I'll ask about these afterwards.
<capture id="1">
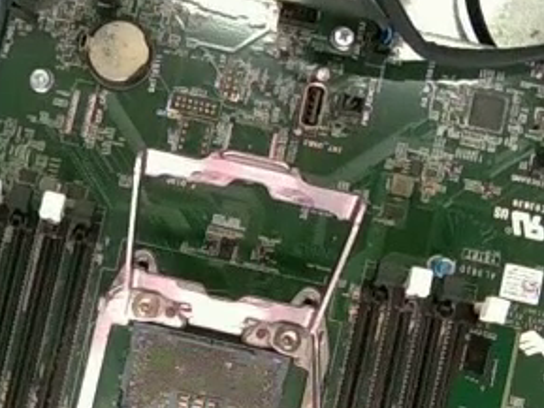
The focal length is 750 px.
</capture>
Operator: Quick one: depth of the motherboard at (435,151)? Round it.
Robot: 10 inches
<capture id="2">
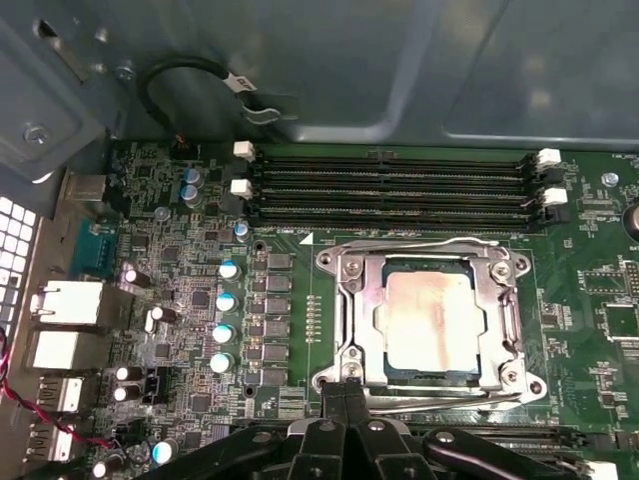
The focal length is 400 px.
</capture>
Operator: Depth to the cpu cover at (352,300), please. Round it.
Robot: 7 inches
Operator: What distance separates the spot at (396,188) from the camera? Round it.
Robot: 8 inches
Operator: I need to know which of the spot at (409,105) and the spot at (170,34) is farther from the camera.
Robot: the spot at (409,105)
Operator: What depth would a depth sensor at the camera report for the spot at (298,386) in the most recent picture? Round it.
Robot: 7 inches
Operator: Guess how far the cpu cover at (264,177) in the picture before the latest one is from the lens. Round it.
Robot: 9 inches
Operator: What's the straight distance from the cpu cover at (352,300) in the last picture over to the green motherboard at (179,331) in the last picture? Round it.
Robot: 3 inches
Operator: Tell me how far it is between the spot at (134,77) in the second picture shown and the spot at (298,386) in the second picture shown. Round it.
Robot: 6 inches
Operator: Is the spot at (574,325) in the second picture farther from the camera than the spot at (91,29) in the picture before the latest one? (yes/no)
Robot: no
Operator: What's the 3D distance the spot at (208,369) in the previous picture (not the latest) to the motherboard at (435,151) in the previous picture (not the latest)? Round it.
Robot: 4 inches
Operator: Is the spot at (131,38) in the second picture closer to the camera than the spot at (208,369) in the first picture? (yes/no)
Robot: yes
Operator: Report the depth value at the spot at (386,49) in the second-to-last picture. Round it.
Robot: 10 inches
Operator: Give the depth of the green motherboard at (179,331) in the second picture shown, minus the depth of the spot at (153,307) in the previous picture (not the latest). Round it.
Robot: -2 inches
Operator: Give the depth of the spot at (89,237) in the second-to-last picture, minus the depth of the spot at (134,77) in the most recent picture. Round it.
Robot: 3 inches
